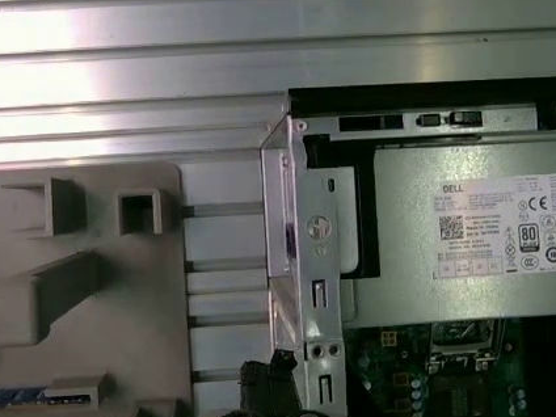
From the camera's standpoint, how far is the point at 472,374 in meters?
0.38

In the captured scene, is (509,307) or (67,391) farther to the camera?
(67,391)

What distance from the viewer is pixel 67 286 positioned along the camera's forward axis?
0.966 feet

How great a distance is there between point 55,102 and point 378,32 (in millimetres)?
245

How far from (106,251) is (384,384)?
21.7cm

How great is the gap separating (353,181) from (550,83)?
0.09 metres

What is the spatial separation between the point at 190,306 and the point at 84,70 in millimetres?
190

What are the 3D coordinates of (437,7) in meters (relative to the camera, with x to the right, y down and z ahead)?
(0.120, -0.152, 0.393)

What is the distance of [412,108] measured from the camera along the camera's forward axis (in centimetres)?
21.8

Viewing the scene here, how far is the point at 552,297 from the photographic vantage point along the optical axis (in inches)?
9.35

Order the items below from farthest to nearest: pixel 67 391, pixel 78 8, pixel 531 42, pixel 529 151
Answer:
1. pixel 531 42
2. pixel 78 8
3. pixel 67 391
4. pixel 529 151

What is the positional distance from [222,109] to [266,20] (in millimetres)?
75

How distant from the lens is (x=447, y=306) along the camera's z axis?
0.23 meters

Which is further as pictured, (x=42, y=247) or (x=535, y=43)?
(x=535, y=43)

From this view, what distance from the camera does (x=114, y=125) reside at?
0.37 meters

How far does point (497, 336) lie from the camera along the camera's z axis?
37.7 centimetres

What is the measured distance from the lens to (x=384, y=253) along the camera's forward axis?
0.23 m

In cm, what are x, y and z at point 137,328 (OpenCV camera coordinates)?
(-10.1, 8.6, 36.9)

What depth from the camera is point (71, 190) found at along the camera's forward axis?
35.9cm

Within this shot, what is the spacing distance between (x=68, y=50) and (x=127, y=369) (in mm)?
236

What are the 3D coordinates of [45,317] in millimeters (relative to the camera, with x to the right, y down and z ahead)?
(-110, 52, 239)

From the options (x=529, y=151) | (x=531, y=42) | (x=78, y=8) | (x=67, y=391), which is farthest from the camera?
(x=531, y=42)

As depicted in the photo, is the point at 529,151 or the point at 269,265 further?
the point at 269,265
